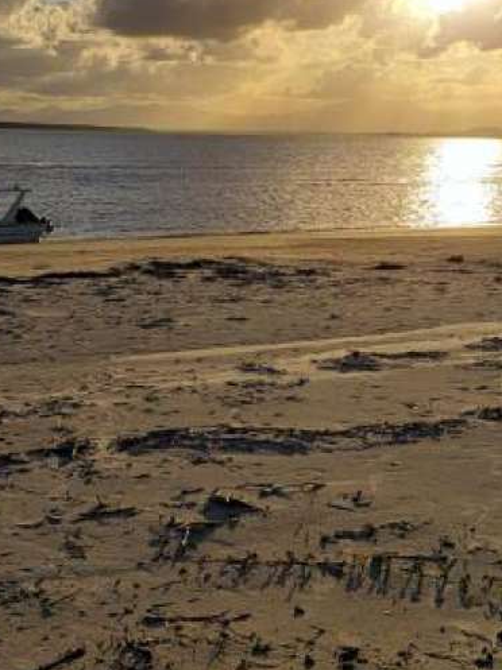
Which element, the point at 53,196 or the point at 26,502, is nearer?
the point at 26,502

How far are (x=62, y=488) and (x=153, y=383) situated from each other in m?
3.74

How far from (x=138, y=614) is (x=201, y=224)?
4872 cm

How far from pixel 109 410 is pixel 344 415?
2484 millimetres

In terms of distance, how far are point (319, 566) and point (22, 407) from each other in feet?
15.7

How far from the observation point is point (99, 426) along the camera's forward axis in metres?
9.75

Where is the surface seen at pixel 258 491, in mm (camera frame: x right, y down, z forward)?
(45, 1279, 7992)

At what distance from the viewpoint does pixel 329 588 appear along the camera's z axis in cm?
638

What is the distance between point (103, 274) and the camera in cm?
2223

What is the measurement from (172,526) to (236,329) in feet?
27.1

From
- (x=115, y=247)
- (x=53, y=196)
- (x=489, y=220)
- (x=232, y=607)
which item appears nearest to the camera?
(x=232, y=607)

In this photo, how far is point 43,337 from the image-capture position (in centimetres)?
1432

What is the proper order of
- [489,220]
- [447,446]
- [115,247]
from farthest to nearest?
[489,220] > [115,247] > [447,446]

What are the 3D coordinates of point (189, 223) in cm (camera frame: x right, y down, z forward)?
(-356, -637, 5498)

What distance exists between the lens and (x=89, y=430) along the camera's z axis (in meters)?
9.59

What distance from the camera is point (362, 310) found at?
17.1 metres

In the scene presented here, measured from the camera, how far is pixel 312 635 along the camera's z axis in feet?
19.0

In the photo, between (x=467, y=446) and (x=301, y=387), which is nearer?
(x=467, y=446)

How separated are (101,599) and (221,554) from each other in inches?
39.9

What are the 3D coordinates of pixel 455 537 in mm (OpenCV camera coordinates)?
(1448, 1455, 7210)

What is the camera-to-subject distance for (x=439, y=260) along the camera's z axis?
25565 millimetres

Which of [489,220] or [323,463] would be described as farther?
[489,220]

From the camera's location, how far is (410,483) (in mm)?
8259
